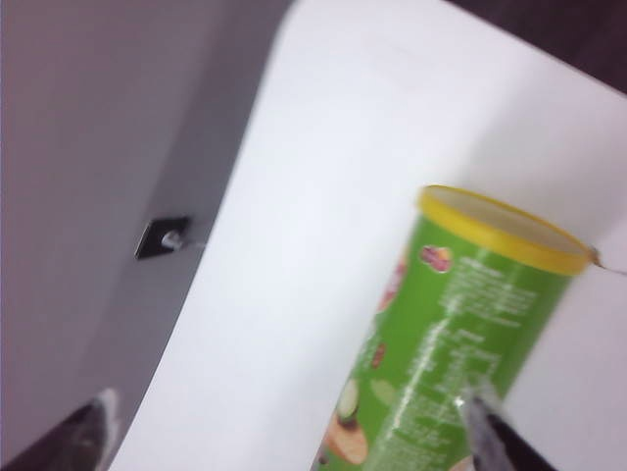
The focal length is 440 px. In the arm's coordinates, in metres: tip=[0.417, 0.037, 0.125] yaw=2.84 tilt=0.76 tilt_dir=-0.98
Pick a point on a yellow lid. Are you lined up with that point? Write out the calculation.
Yellow lid: pixel (488, 223)
Where the gripper would land if it went straight down: (443, 313)
Offset right in the picture ≈ 0.013 m
Offset up in the picture ≈ 0.035 m
Picture right, in the arm's axes = (cos(yaw), sin(yaw)) = (cos(2.84), sin(2.84)) = (-0.955, 0.297)
Picture up, in the arm's axes = (-sin(yaw), cos(yaw)) = (-0.297, -0.955)
Move = offset right · picture right + offset up · picture up = 0.013 · (-0.955, 0.297) + 0.035 · (-0.297, -0.955) = (-0.023, -0.030) m
New position = tip + move = (0.417, 0.037) + (-0.023, -0.030) = (0.394, 0.007) m
Length of the move = √((-0.023)² + (-0.030)²) = 0.038 m
Lined up (within 0.02 m)? 0.038 ≥ 0.02, so no
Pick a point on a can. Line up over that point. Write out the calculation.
Can: pixel (482, 275)
Where the gripper would land if it went straight down: (443, 313)
Offset right in the picture ≈ 0.013 m
Offset up in the picture ≈ 0.017 m
Picture right, in the arm's axes = (cos(yaw), sin(yaw)) = (cos(2.84), sin(2.84)) = (-0.955, 0.297)
Picture up, in the arm's axes = (-sin(yaw), cos(yaw)) = (-0.297, -0.955)
Move = offset right · picture right + offset up · picture up = 0.013 · (-0.955, 0.297) + 0.017 · (-0.297, -0.955) = (-0.017, -0.012) m
New position = tip + move = (0.417, 0.037) + (-0.017, -0.012) = (0.400, 0.025) m
Length of the move = √((-0.017)² + (-0.012)²) = 0.021 m
Lined up before the move (within 0.02 m)? 0.021 ≥ 0.02, so no
